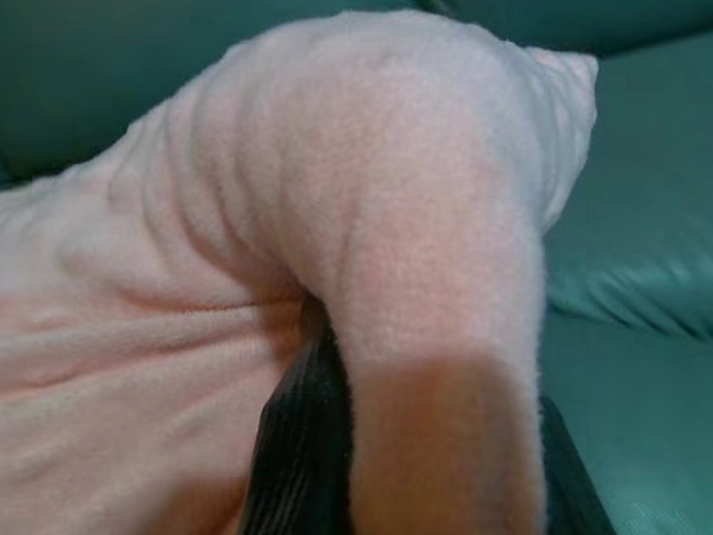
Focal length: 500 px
Operator: what depth is the spot at <561, 426> at
Measure in millimetres.
Robot: Measured from the camera, the spot at <561, 426> is 62 mm away.
Operator: For this image, is the spot at <330, 381> less than 40 mm away from the camera? Reply YES or NO.
Robot: NO
Operator: If I'm looking through this camera, how far away is the spot at <300, 407>? Measure in millimetres.
Robot: The camera is separated from the spot at <300, 407> by 67 mm.
Operator: How much distance separates the camera from the spot at <157, 242>? Measure in millimetres.
Robot: The estimated depth of the spot at <157, 242> from the camera is 113 mm.
